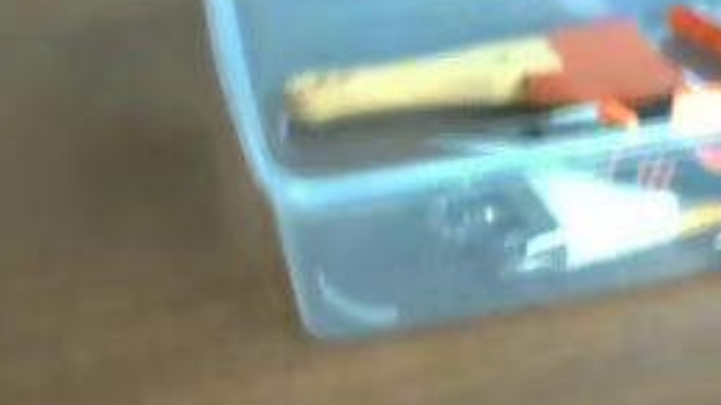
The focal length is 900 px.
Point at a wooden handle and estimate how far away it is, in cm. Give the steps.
Location: (464, 79)
Edges: (290, 103), (559, 65)
Apparent span = √((559 − 290)² + (103 − 65)²) = 272 px
True span ≈ 12.5 cm
Distance from the camera = focal length × true span ÷ apparent span = 900 × 12.5 ÷ 272 = 41.4 cm
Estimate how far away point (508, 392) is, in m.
0.34
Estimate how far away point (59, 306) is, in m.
0.38
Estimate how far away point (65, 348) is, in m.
0.37
